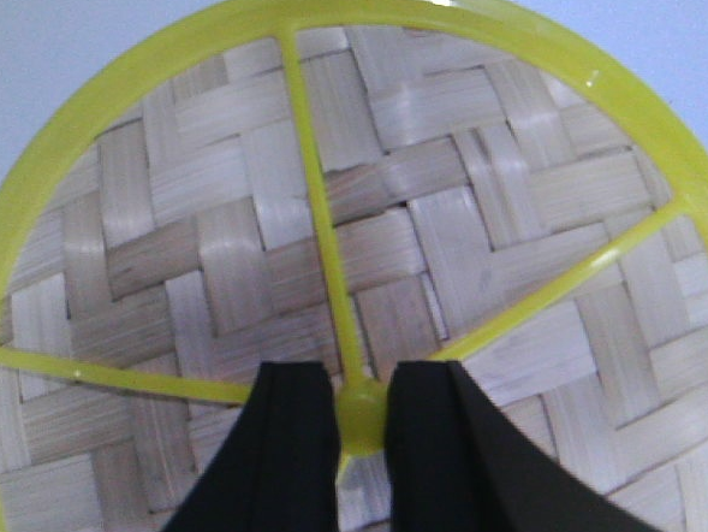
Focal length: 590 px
Q1. Depth to the spot at pixel column 303, row 342, please. Use inches.
A1. 5.4 inches

Q2. How far is the spot at pixel column 185, row 399 from me, looking through this camera in inches?
A2. 5.4 inches

Q3. The spot at pixel column 202, row 165 is how far from the camera in inches?
A3. 5.8 inches

Q4. From this vantage point, how far off is the spot at pixel column 102, row 516 in inches?
A4. 5.3 inches

